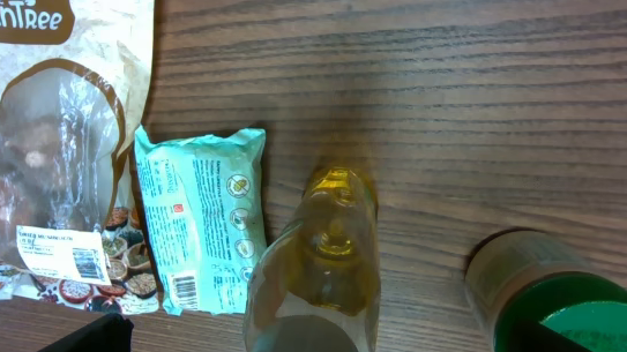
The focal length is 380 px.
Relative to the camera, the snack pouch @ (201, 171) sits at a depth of 0.206 m.
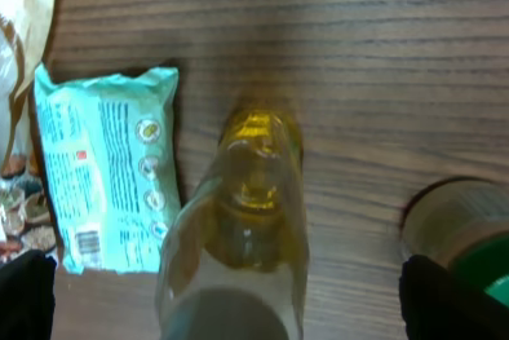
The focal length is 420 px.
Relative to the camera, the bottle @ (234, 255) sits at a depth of 0.106 m.
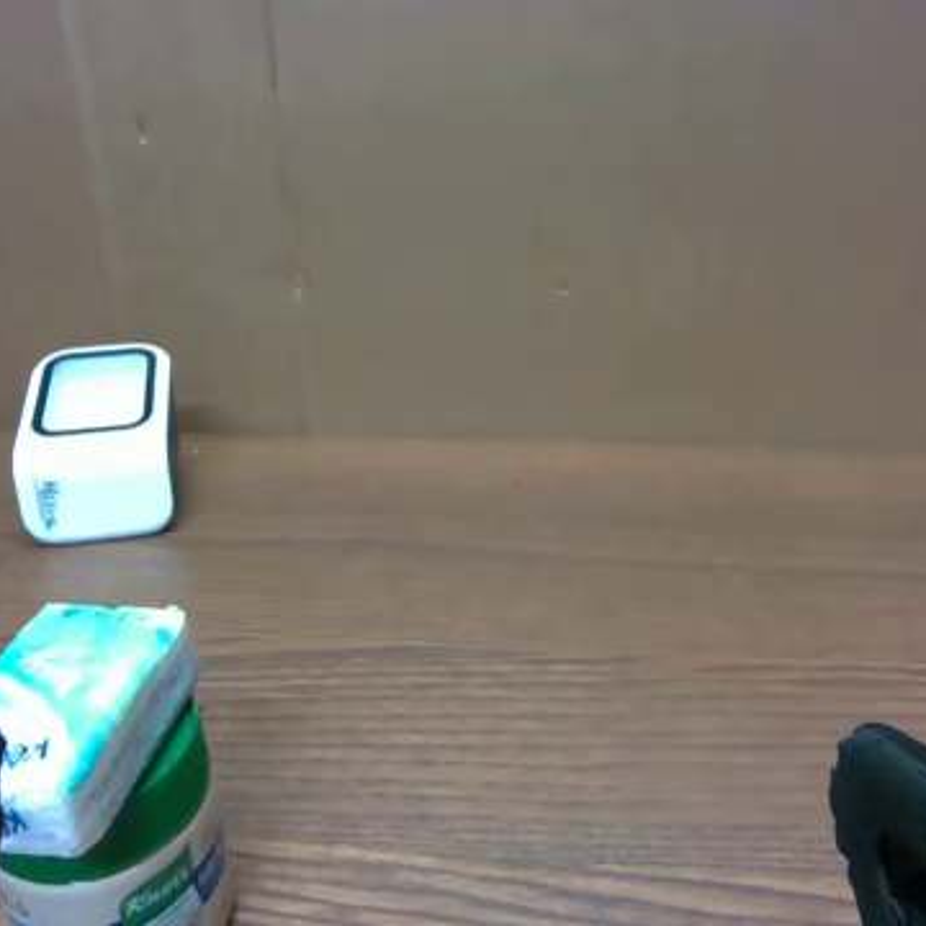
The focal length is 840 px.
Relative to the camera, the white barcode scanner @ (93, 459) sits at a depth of 0.491 m.
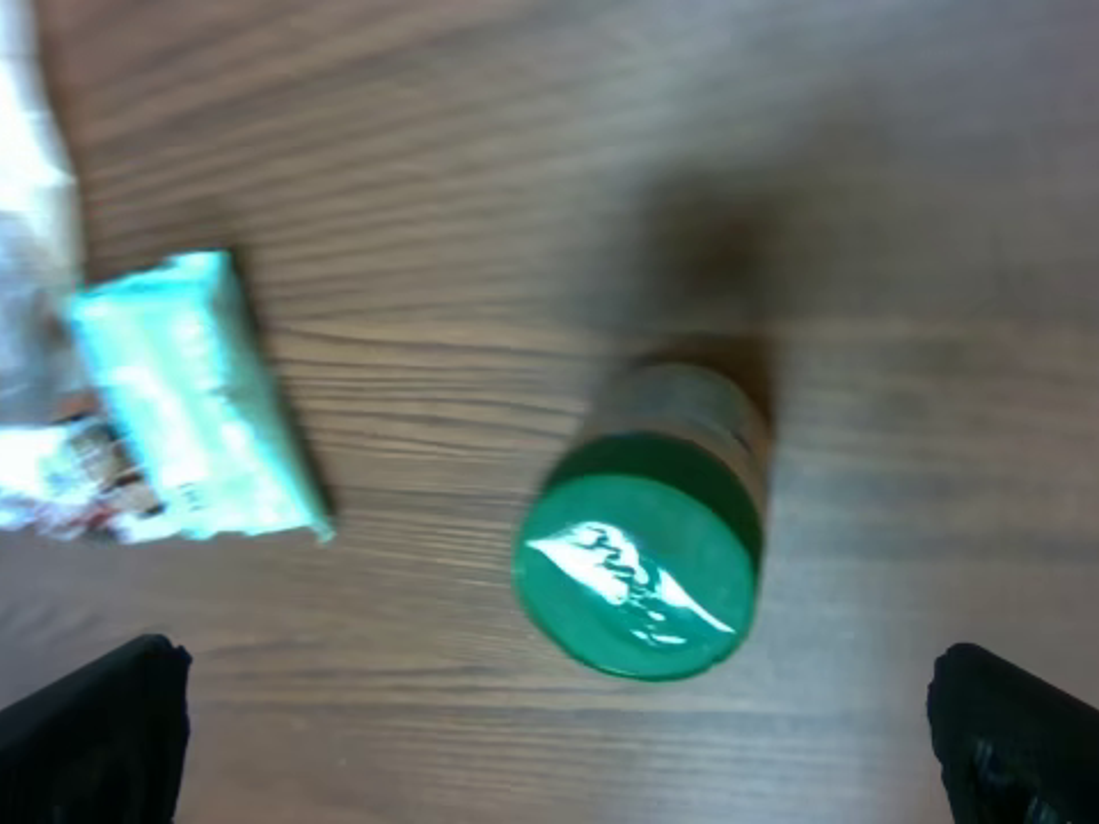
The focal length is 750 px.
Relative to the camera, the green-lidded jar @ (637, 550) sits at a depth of 0.176 m.
